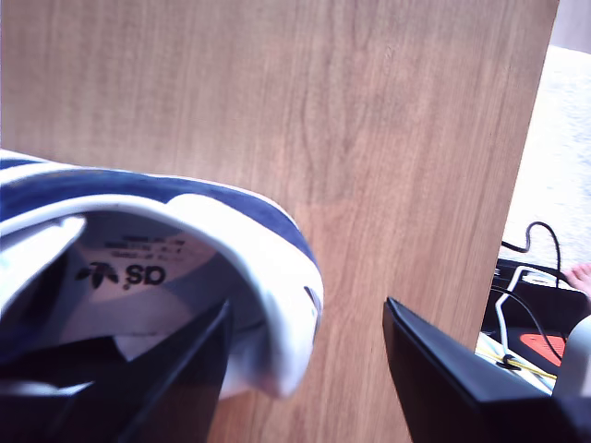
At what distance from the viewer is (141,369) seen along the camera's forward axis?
0.087 m

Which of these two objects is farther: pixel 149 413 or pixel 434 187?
pixel 434 187

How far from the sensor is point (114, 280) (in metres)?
0.184

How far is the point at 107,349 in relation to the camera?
0.575 feet

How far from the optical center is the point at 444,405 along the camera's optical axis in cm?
8.9

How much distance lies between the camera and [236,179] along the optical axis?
209 mm

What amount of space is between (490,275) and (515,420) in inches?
6.89

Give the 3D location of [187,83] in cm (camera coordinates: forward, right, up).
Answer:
(20.2, -5.4, 6.6)

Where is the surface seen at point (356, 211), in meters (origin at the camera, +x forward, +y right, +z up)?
(0.217, 0.029, 0.005)

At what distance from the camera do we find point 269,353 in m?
0.125

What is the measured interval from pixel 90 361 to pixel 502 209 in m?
0.208

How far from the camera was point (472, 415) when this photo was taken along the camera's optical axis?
0.256 ft

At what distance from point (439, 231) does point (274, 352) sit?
132 mm

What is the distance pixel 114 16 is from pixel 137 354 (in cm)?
15.3

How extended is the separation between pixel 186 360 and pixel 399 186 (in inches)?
6.06

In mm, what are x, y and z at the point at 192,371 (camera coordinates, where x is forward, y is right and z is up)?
(95, -25, -34)

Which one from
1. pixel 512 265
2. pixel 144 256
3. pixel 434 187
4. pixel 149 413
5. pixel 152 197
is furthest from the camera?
pixel 512 265

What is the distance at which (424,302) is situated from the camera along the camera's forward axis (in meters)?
0.226

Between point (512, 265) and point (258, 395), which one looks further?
point (512, 265)

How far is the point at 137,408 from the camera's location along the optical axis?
0.073 m

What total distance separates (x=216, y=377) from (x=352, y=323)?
123 mm

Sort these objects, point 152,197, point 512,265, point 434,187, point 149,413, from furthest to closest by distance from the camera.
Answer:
1. point 512,265
2. point 434,187
3. point 152,197
4. point 149,413

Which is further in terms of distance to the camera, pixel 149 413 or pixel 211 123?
pixel 211 123
